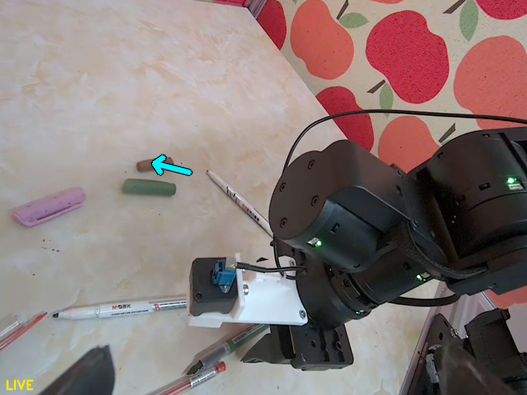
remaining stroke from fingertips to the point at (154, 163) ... 30.3 cm.
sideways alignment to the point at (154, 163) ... Left: 13.9 cm.
